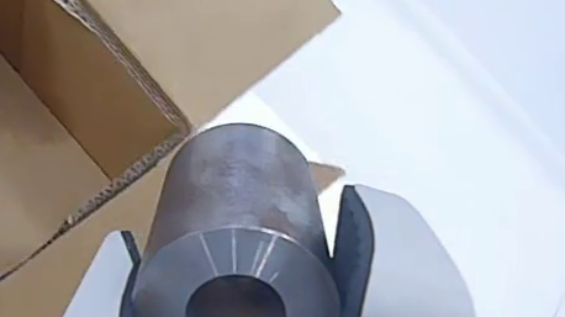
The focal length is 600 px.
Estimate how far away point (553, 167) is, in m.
1.610
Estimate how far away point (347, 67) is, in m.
1.426
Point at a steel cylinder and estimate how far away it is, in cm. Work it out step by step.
Position in the image: (237, 297)
Endpoints: (137, 278), (325, 239)
Size in pixels = √((325 - 137)² + (278 - 239)²) = 192 px
Physical size ≈ 3.5 cm
Depth = focal length × physical size / size in pixels = 600 × 3.5 / 192 = 10.9 cm
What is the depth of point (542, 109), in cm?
166.3
